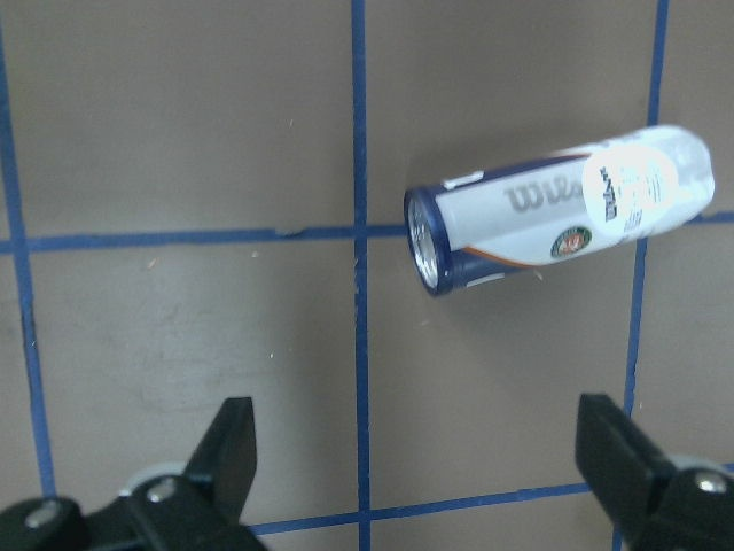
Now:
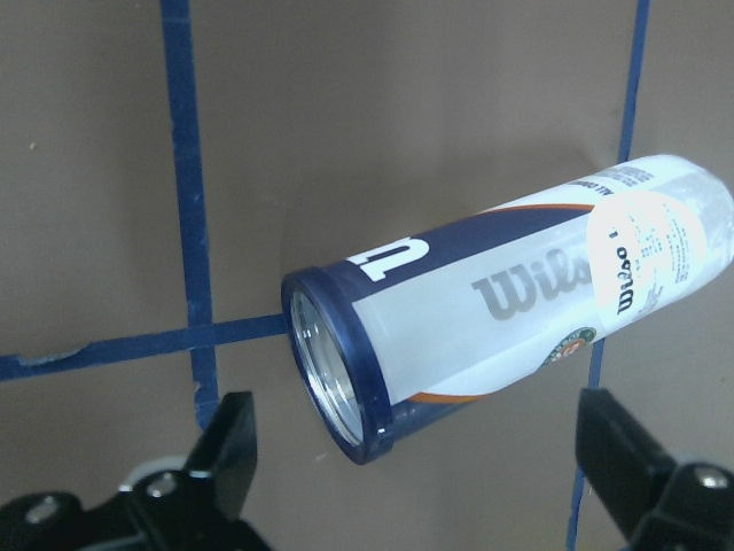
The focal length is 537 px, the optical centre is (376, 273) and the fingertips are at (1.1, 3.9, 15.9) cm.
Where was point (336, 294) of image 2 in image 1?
[428, 196]
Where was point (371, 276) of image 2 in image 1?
[448, 188]
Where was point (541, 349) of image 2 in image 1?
[548, 235]
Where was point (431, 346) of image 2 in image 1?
[476, 222]
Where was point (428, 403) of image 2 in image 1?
[474, 258]
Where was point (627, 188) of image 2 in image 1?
[622, 144]
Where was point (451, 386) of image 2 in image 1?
[487, 247]
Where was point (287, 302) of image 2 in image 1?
[406, 212]
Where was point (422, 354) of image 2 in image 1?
[470, 225]
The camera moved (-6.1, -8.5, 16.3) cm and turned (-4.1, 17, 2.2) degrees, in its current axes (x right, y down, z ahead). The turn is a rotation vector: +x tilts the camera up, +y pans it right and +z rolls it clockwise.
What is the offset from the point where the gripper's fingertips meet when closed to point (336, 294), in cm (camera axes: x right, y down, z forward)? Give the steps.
Same point in image 1: (428, 196)
Lens distortion: small
With the camera's turn undone = (428, 196) rotated by (4.1, -17, -2.2) degrees = (263, 156)
Disparity in y = 156 − 294 = -138 px
Pixels from centre = 156 − 273 = -117 px
Depth = (focal length × move down − pixels from centre × move ahead) / disparity = (537 × (-8.5) − (-117) × 16.3) / (-138) = (-4564.5 − (-1907.1)) / (-138) = -2657.4 / (-138) = 19.3 cm
Right of the camera = (x − centre x) × depth / focal length = (336 − 376) × 19.3 / 537 = -1.4 cm
Down from the camera = (y − centre y) × depth / focal length = (294 − 273) × 19.3 / 537 = 0.8 cm
From the fingertips = (right, down, depth) − fingertips = (-1.4, 0.8, 19.3) − (1.1, 3.9, 15.9) = (-2.5, -3.1, 3.4) cm
Between the fingers? no
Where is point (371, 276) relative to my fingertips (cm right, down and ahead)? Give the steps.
Same point in image 1: (448, 188)
Lens distortion: small
With the camera's turn undone = (448, 188) rotated by (4.1, -17, -2.2) degrees = (283, 148)
Disparity in y = 148 − 276 = -128 px
Pixels from centre = 148 − 273 = -125 px
Depth = (focal length × move down − pixels from centre × move ahead) / disparity = (537 × (-8.5) − (-125) × 16.3) / (-128) = (-4564.5 − (-2037.5)) / (-128) = -2527 / (-128) = 19.7 cm
Right of the camera = (x − centre x) × depth / focal length = (371 − 376) × 19.7 / 537 = -0.2 cm
Down from the camera = (y − centre y) × depth / focal length = (276 − 273) × 19.7 / 537 = 0.1 cm
From the fingertips = (right, down, depth) − fingertips = (-0.2, 0.1, 19.7) − (1.1, 3.9, 15.9) = (-1.3, -3.8, 3.8) cm
Between the fingers? no
